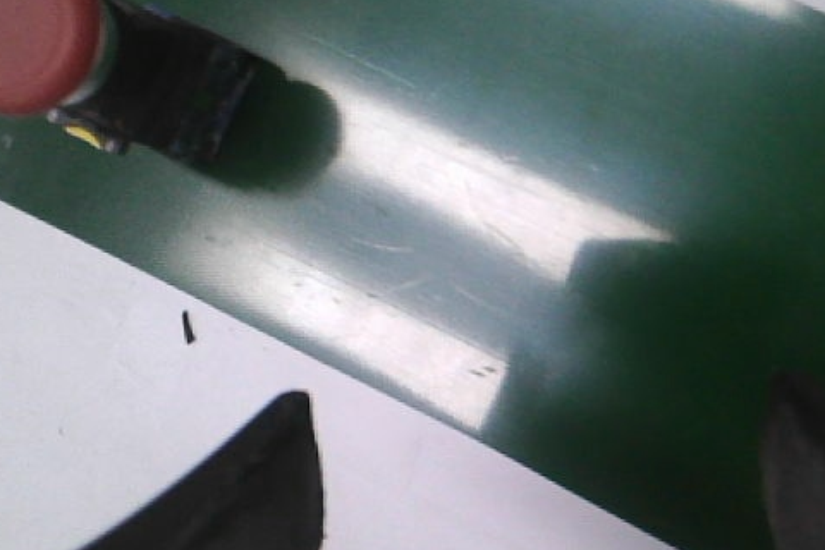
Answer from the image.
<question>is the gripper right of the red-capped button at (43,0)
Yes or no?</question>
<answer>Yes</answer>
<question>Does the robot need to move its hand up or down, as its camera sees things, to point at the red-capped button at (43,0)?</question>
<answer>Up</answer>
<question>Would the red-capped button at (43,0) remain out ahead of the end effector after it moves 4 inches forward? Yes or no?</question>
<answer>No</answer>
